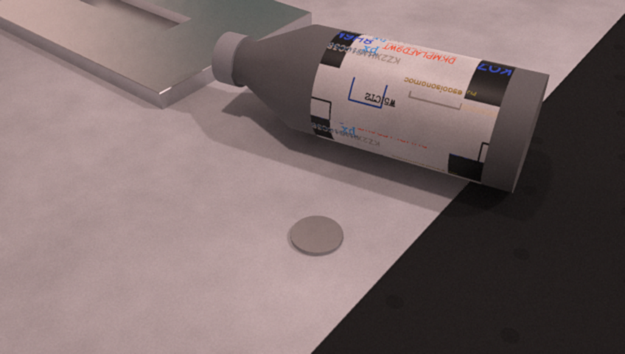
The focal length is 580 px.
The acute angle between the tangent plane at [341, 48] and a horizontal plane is 18°.
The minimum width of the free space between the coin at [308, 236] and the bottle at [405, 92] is 46mm.
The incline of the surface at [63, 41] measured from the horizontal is 1°.
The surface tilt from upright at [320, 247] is 90°.
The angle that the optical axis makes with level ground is 39°.
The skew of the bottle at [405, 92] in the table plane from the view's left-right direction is 27°.
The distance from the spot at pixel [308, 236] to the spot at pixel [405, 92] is 81mm.
